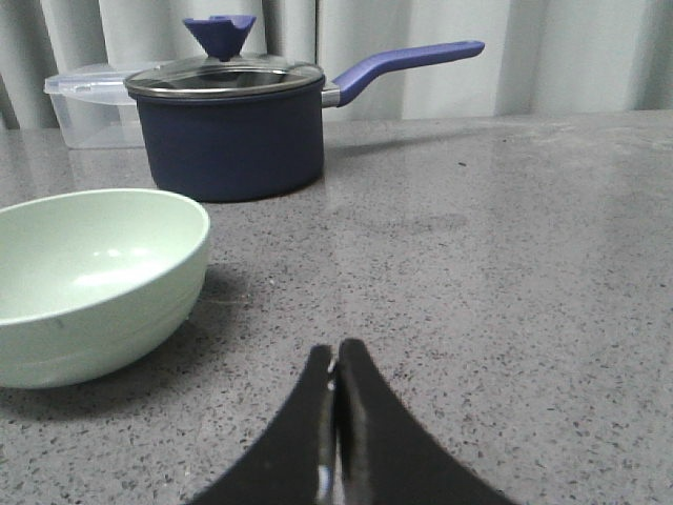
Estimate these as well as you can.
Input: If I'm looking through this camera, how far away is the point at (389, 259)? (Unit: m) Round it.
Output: 0.33 m
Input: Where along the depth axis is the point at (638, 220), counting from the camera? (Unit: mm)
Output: 369 mm
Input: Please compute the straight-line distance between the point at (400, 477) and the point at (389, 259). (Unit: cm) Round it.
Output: 27 cm
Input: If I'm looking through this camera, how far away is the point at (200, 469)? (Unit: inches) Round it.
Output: 8 in
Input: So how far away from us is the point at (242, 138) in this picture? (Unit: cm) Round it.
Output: 40 cm
